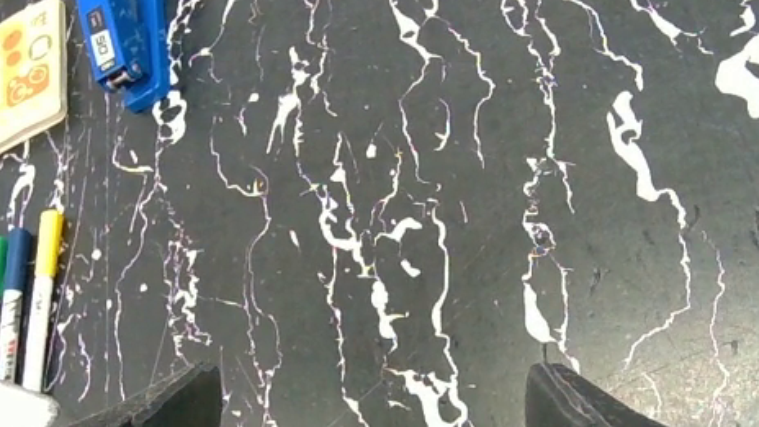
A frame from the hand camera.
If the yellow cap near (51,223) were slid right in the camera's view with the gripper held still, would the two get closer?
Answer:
yes
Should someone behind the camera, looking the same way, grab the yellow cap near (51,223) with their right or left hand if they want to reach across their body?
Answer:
right
